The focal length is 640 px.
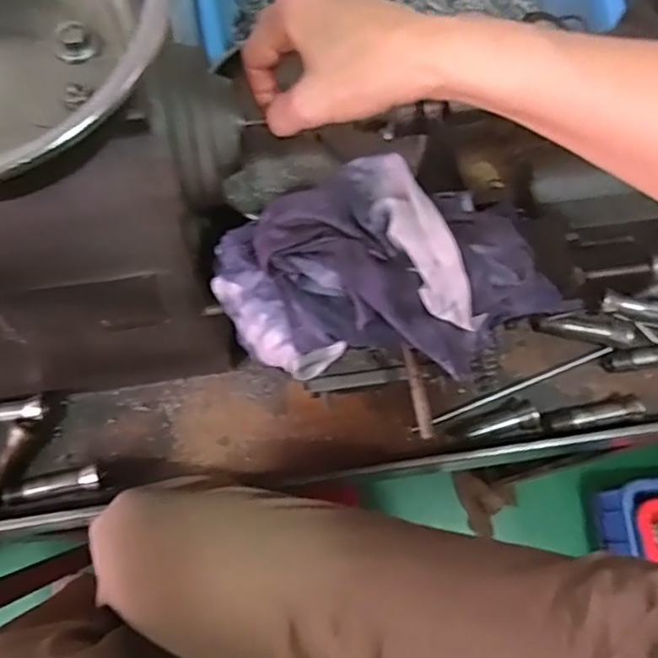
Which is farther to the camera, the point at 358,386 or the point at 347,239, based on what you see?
the point at 358,386

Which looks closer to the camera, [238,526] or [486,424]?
[238,526]

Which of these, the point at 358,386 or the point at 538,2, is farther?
the point at 538,2

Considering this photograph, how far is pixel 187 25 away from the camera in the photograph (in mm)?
490

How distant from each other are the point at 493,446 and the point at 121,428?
0.307 m

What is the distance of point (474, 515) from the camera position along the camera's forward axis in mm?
1168

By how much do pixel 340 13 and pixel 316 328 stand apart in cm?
14.9

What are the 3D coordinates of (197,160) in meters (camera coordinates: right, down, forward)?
(-0.066, -0.085, 0.322)

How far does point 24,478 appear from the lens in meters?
0.509

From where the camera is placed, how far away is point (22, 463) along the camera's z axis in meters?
0.510

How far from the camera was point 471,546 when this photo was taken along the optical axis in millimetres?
397

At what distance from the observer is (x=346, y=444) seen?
0.533 m

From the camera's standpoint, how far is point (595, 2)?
0.557m

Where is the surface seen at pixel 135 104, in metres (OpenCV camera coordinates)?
(-0.089, -0.104, 0.295)

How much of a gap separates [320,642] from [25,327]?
0.268 metres

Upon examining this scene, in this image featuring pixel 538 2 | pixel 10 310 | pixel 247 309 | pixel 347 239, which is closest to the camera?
pixel 347 239

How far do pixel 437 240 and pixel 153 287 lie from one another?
18.3cm

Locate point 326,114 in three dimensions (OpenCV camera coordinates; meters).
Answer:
(-0.001, -0.104, 0.309)

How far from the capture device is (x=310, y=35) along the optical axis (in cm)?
30.2

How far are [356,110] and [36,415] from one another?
0.366 metres

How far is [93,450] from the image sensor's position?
52.2cm

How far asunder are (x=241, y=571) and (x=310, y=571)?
0.039m

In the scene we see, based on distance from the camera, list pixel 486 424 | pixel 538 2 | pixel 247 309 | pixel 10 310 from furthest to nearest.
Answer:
pixel 538 2
pixel 486 424
pixel 10 310
pixel 247 309
